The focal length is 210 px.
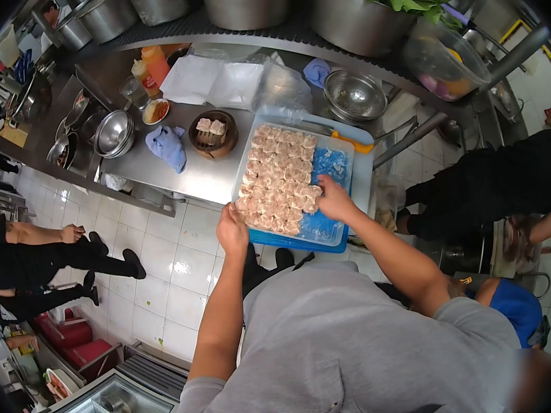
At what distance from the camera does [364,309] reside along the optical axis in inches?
10.46

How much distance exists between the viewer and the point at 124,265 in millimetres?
1321

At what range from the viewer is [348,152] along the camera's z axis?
0.589 metres

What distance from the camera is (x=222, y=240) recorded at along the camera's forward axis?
0.499 meters

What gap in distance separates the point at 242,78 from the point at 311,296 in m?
0.712

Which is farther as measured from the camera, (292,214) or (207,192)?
(207,192)

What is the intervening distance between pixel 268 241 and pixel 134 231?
1.353m

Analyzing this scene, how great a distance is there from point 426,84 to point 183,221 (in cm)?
152.5

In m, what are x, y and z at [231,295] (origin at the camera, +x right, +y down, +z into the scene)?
(-0.092, 0.185, 0.413)

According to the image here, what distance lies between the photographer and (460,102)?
0.215m

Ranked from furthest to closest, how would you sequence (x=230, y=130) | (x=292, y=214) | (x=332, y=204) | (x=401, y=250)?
(x=230, y=130), (x=292, y=214), (x=332, y=204), (x=401, y=250)

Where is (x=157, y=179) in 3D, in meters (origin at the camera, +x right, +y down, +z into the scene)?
(-0.389, -0.090, 0.621)

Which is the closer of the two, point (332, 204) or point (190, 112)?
point (332, 204)

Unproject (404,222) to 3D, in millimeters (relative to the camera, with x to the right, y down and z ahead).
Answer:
(772, 93, 1105)

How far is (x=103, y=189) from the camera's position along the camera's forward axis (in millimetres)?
655

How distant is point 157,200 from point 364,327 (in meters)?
1.233

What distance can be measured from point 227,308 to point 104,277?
5.423ft

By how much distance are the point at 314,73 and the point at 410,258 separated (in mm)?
667

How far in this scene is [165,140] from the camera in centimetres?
58.7

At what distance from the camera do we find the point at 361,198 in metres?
0.593

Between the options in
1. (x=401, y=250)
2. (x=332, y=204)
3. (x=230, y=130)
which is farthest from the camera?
(x=230, y=130)

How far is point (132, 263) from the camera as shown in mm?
1329

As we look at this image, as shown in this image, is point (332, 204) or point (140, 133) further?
point (140, 133)
